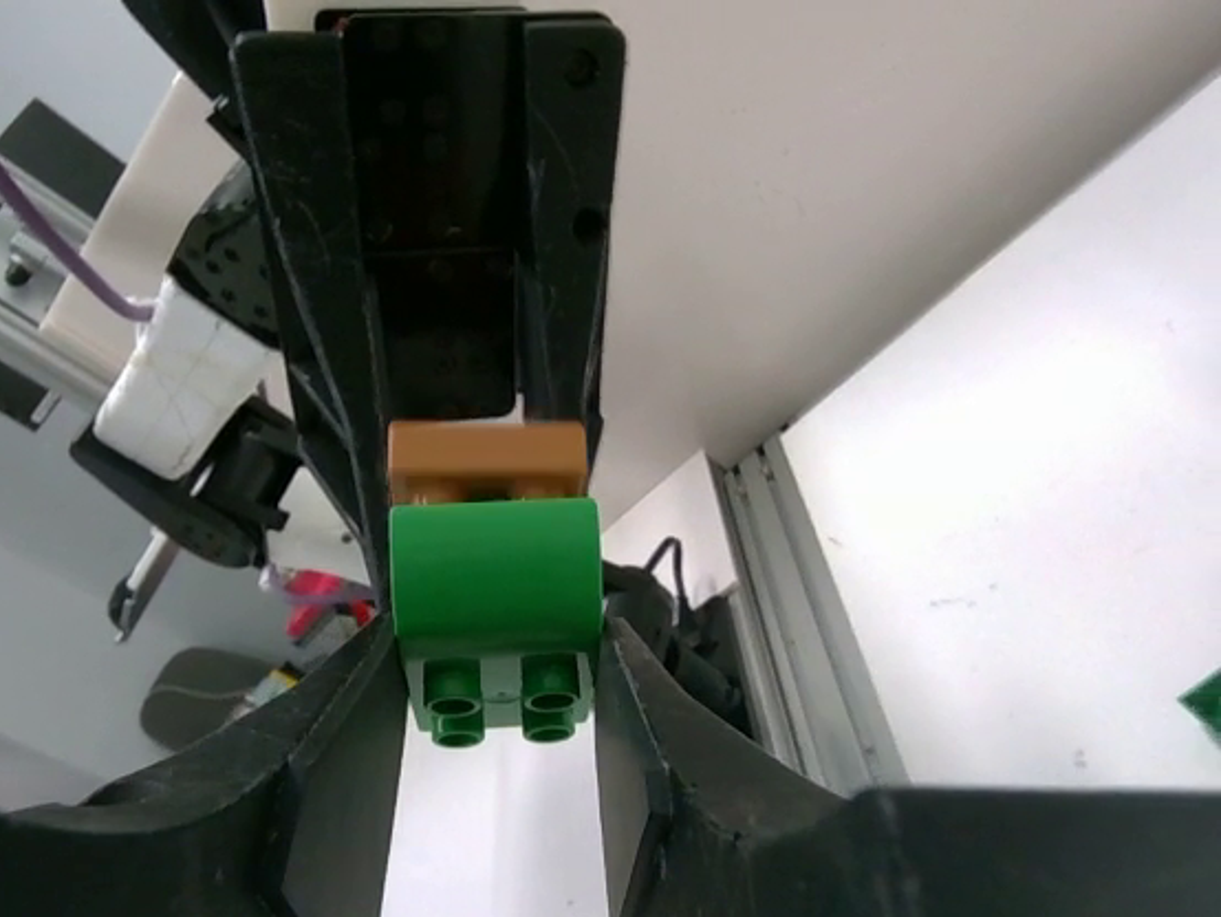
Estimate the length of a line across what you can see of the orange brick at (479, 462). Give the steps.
Real size ≈ 3.2 cm
Endpoints: (389, 462), (587, 462)
Size in pixels = 587 − 389 = 198 px
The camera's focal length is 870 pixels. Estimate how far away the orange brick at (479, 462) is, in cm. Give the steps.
Depth = focal length × real size / size in pixels = 870 × 3.2 / 198 = 14.1 cm
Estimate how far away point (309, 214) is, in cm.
18.1
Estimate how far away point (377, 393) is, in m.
0.18
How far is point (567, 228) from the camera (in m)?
0.19
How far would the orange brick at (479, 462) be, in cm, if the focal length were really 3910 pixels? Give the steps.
Depth = focal length × real size / size in pixels = 3910 × 3.2 / 198 = 63.2 cm
